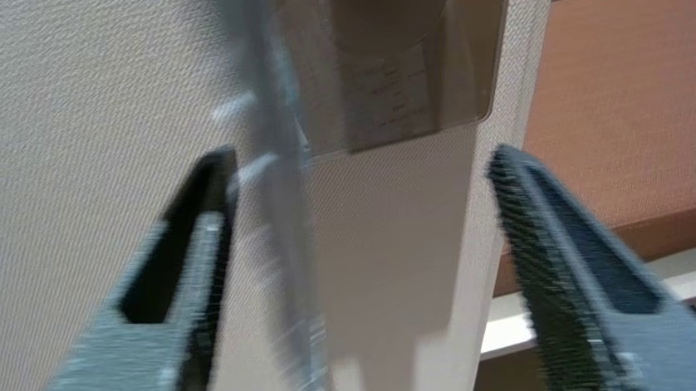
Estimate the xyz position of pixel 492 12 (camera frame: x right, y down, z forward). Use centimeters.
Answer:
(4.1, -5.2, 15.7)

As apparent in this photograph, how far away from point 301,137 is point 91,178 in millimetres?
72

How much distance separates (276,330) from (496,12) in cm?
17.9

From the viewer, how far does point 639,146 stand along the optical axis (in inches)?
25.52

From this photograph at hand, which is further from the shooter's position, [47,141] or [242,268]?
[242,268]

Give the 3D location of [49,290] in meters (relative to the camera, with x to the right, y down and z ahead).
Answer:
(-0.116, 0.037, 0.205)

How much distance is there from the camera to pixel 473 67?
6.63 inches

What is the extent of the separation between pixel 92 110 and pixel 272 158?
0.062 m

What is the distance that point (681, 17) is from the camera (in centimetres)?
84.0

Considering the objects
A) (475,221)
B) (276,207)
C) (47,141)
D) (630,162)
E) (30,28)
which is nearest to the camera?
(30,28)

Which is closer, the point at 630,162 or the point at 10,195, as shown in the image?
the point at 10,195

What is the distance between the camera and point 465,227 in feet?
0.829

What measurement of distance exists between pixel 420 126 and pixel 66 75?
0.109 m

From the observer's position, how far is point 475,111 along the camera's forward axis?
0.181m

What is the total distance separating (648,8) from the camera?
86.7 cm

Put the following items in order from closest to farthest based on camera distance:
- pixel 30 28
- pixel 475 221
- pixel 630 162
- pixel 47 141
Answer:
pixel 30 28, pixel 47 141, pixel 475 221, pixel 630 162

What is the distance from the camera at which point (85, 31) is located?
14.5 centimetres

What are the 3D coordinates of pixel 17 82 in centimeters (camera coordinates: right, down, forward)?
(-9.5, -3.2, 14.9)

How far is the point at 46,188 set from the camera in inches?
6.89

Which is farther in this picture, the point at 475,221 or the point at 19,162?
the point at 475,221

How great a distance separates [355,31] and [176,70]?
56mm

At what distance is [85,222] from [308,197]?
0.268 feet

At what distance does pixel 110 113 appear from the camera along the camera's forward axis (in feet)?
0.538
